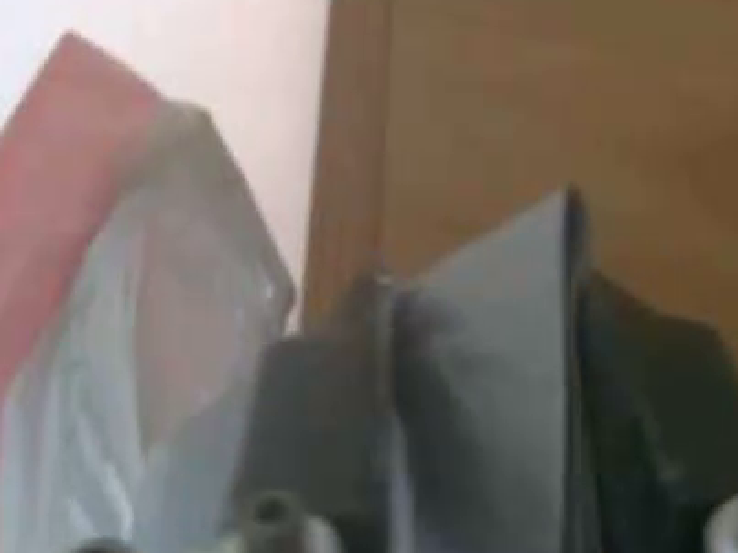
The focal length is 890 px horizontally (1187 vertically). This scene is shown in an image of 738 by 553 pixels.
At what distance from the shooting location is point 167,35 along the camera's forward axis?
0.46 m

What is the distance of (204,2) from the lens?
1.445 ft

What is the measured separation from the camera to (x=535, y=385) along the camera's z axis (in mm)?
117

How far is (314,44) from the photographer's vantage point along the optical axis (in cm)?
44.9

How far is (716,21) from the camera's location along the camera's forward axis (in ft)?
0.68

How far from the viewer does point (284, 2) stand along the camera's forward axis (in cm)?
43.5

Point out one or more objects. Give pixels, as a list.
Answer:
- garbage bag (68, 390)

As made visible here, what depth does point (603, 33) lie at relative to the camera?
0.657 feet

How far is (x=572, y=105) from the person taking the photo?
0.627 feet

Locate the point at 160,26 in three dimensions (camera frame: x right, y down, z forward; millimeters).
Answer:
(-105, -94, 453)

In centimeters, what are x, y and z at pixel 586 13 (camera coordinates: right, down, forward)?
(5.0, -4.5, 20.2)
